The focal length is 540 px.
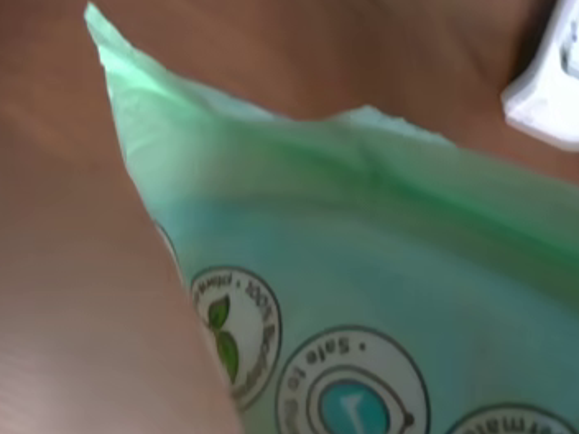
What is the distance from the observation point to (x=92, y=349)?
14.47 inches

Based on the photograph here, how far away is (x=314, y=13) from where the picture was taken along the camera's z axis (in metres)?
0.416

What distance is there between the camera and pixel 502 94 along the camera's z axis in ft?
1.442

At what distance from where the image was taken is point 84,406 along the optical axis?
364mm

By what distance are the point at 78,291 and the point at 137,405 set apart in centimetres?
8.5

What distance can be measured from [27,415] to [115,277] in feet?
0.324

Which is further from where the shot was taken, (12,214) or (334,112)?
(334,112)

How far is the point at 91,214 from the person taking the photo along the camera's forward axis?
0.374m

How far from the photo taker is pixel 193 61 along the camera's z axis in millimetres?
395

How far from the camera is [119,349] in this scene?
1.215ft

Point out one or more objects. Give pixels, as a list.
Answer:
- pouch [482, 324]

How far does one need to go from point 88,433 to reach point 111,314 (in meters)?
0.076

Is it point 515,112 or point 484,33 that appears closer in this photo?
point 515,112

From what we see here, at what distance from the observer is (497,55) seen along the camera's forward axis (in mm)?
446

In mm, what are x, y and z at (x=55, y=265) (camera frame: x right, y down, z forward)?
(-151, 31, 368)

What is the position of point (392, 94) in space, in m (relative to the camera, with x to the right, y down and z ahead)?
(0.084, -0.099, 0.423)

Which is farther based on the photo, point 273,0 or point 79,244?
point 273,0

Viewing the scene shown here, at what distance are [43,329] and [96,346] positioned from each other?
0.034 m
